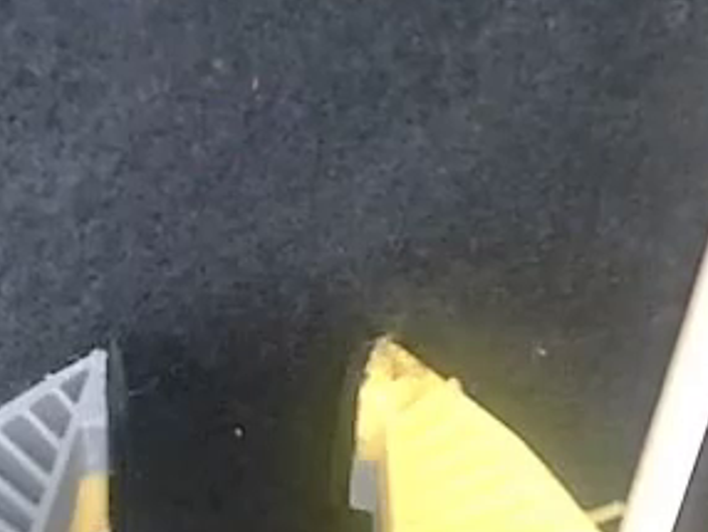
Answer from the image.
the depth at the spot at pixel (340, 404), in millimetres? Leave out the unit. 129
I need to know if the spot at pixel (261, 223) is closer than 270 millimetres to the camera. yes
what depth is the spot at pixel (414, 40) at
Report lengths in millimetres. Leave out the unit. 118
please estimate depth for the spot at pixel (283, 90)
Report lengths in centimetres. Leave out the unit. 11.8
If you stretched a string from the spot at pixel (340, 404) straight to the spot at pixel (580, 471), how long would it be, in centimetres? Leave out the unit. 3.0
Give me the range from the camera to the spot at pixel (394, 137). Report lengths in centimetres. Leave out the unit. 12.1
